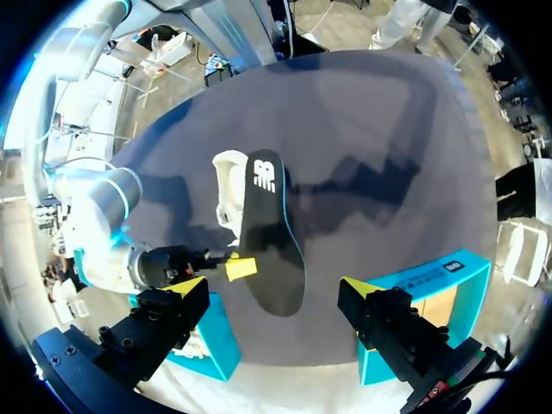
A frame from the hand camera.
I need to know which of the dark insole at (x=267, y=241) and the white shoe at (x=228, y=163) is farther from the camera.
the white shoe
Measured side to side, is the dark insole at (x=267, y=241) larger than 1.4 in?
yes
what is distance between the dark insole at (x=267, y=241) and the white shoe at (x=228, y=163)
0.203 m
